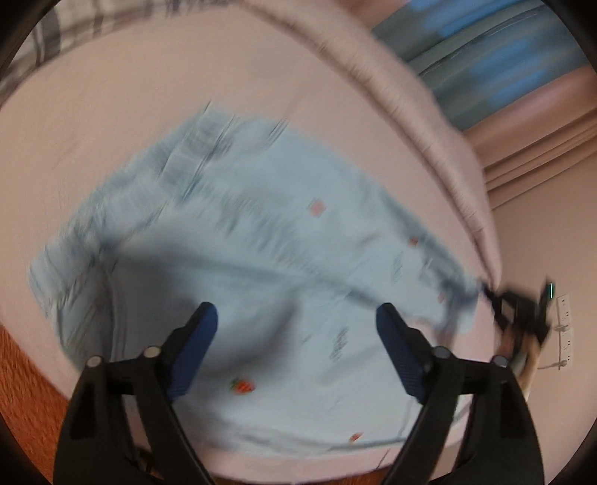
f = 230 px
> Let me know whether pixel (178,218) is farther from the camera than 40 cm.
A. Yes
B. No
B. No
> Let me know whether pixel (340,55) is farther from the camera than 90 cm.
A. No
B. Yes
A. No
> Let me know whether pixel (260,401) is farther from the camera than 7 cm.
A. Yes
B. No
A. Yes
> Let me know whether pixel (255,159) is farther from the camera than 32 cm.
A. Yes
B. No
B. No
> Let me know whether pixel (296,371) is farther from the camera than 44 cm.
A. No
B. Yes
A. No
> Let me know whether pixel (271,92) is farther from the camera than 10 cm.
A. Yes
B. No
A. Yes
